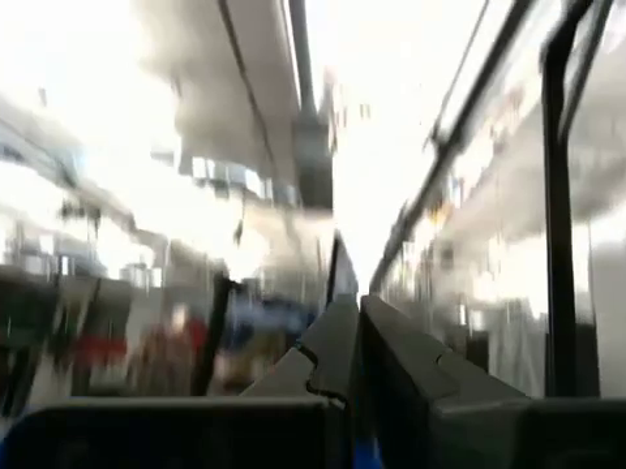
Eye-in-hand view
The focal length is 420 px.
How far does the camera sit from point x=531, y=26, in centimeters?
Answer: ~142.5 cm.
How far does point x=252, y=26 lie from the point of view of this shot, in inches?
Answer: ~98.2 in.
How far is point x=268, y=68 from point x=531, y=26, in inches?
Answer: ~69.8 in.
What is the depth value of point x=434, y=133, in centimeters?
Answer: ~218.0 cm.
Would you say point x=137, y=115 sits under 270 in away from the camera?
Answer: Yes.
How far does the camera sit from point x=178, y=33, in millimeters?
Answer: ~2598 mm.
